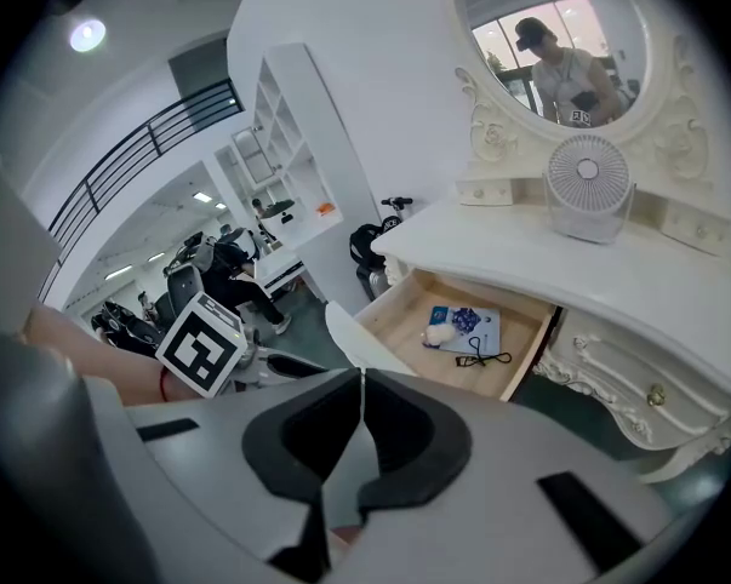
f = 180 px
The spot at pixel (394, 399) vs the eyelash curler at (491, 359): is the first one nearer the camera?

yes

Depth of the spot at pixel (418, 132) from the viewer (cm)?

56 cm

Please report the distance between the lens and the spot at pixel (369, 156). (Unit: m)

0.88 m

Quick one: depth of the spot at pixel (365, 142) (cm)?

82 cm

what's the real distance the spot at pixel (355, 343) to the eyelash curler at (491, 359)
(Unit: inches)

10 in

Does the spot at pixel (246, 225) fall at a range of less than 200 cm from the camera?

no

